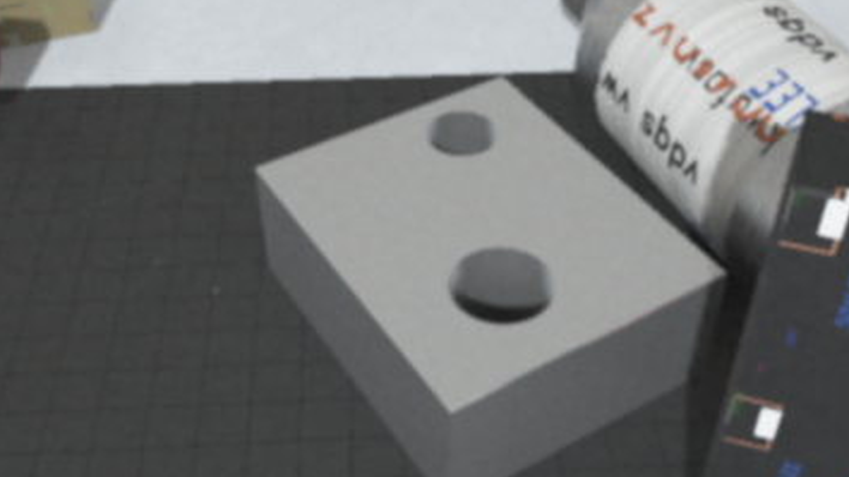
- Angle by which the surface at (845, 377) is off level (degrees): 90
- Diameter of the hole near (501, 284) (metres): 0.026
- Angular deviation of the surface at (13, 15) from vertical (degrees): 0
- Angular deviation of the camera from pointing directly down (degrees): 47
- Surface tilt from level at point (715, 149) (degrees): 64
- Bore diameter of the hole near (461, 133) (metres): 0.020
